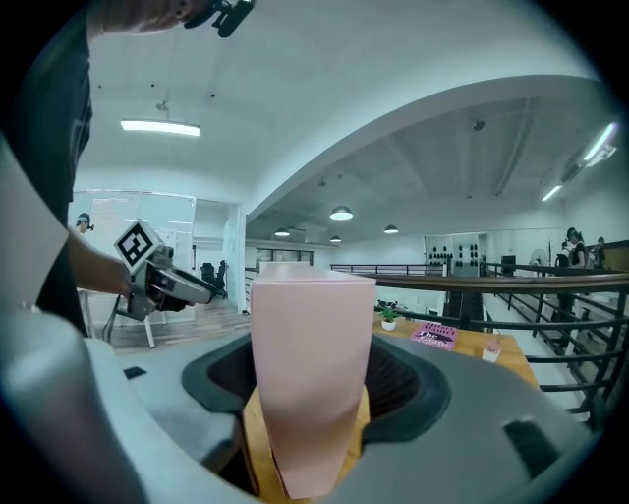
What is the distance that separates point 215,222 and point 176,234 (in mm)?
2936

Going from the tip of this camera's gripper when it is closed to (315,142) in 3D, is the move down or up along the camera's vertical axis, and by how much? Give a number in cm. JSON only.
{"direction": "up", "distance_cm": 128.3}

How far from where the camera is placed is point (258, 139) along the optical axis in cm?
238.7

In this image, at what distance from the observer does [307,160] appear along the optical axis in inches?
56.82

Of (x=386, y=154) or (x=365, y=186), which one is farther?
(x=365, y=186)

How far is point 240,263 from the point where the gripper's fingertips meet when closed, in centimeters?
313.5

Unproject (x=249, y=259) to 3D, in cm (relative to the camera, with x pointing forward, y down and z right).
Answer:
(607.4, 4.4, -279.0)

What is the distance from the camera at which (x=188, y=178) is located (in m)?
2.16

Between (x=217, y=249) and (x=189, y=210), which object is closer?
(x=189, y=210)

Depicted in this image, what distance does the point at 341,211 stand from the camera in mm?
3114

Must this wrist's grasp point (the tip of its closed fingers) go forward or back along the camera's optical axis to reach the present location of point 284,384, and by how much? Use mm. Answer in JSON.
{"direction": "back", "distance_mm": 38}

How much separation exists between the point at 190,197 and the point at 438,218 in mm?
7599

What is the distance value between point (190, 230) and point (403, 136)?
448.9 cm

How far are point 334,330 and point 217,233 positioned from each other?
5.90 metres

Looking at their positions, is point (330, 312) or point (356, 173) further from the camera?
point (356, 173)

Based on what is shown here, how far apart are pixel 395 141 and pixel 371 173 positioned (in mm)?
1233

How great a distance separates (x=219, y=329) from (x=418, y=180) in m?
6.09

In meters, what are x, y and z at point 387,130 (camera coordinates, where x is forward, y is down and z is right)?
(0.899, -1.023, 0.588)

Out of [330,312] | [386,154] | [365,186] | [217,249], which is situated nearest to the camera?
[330,312]

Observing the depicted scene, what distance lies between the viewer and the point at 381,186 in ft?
13.81

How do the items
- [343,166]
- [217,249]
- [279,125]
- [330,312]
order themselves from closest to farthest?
[330,312], [279,125], [343,166], [217,249]

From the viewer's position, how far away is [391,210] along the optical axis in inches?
236.12

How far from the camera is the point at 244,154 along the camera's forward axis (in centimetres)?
269.7

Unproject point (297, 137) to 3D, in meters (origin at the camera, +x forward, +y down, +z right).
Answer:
(1.633, -1.593, -0.221)

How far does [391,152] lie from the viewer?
8.909ft

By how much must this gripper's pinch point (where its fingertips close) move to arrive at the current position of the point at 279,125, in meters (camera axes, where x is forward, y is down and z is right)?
(1.977, -2.409, -0.605)

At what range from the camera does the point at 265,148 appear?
2.47m
